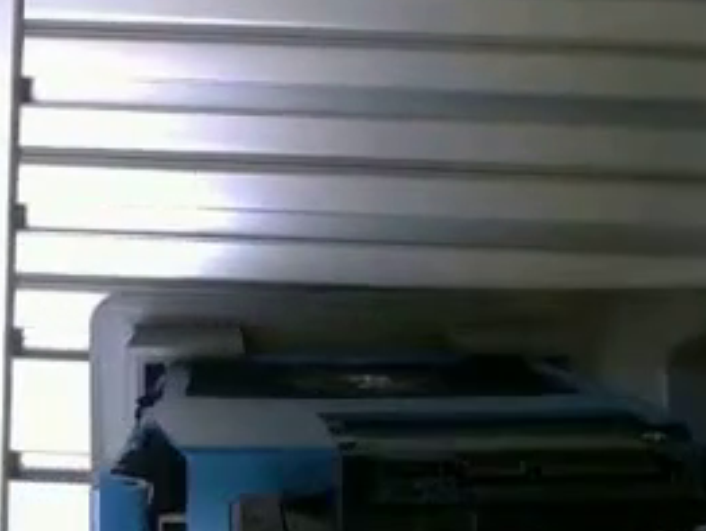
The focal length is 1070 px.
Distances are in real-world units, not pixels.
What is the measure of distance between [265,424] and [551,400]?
2.76 inches

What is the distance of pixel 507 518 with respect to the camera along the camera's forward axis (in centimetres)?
19.0

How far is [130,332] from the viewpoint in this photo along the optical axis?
0.328 m

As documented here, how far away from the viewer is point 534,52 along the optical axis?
0.346 metres

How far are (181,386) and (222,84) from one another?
0.109m

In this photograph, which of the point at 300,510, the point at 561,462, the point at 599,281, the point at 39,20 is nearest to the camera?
the point at 300,510

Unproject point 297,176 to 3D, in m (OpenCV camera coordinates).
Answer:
(-0.018, -0.028, 0.339)

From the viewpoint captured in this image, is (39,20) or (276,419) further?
(39,20)

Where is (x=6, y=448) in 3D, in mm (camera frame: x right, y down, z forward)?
(-110, 59, 332)

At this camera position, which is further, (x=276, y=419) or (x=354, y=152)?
(x=354, y=152)

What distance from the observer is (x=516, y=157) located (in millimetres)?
347

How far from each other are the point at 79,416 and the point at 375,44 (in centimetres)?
15.1

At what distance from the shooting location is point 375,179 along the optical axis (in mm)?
342

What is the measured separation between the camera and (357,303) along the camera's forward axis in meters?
0.343

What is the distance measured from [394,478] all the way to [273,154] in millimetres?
169

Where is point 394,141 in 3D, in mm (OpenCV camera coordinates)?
(13, -39, 342)

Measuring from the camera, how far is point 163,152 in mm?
334

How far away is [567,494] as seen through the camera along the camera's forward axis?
0.631ft

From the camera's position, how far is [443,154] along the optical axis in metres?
0.344

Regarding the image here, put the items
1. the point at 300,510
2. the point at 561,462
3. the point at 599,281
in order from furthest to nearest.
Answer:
the point at 599,281
the point at 561,462
the point at 300,510

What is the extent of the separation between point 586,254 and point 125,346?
0.148 m

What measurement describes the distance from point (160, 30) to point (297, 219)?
2.92 inches

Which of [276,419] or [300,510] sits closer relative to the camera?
[300,510]
